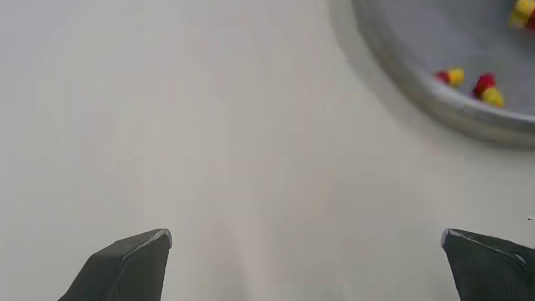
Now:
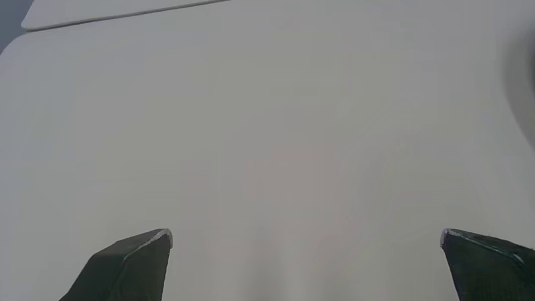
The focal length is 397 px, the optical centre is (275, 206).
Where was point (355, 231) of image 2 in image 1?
[184, 180]
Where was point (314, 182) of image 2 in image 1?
[140, 137]
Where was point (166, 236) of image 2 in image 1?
on the gripper
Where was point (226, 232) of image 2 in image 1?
[50, 205]
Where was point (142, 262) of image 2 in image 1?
on the gripper
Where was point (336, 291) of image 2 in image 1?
hidden
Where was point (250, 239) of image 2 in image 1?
[76, 208]
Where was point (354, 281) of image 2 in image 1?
[185, 229]
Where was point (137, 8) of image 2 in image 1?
out of view
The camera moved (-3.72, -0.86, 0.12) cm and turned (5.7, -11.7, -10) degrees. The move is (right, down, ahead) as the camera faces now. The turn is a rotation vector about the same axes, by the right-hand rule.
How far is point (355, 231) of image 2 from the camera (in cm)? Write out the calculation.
Match in image 1: (184, 180)
Lens distortion: small
With the camera's turn undone = (184, 180) rotated by (-5.7, 11.7, 10) degrees = (269, 212)
Shift in x = 269 - 355 = -86 px
Pixels from centre = 269 - 275 = -6 px
Depth = (focal length · move right - pixels from centre · move ahead) / shift = (397 · (-3.72) - (-6) · 0.12) / (-86) = (-1476.84 - (-0.72)) / (-86) = -1476.12 / (-86) = 17.2 cm
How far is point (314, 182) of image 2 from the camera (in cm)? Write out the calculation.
Match in image 1: (140, 137)
Lens distortion: small
With the camera's turn undone = (140, 137) rotated by (-5.7, 11.7, 10) degrees = (236, 165)
Shift in x = 236 - 314 = -78 px
Pixels from centre = 236 - 275 = -39 px
Depth = (focal length · move right - pixels from centre · move ahead) / shift = (397 · (-3.72) - (-39) · 0.12) / (-78) = (-1476.84 - (-4.68)) / (-78) = -1472.16 / (-78) = 18.9 cm
